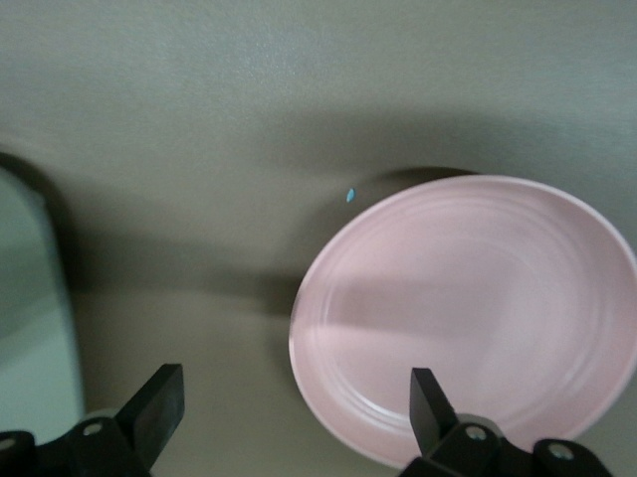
In which lateral direction, left or right, does the pink plate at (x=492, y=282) sit relative to the gripper? Use a full sentence.
For alignment with the pink plate, the direction of travel is right.
Range to the pink plate? Use a full sentence.
The pink plate is at a depth of 23.2 cm.
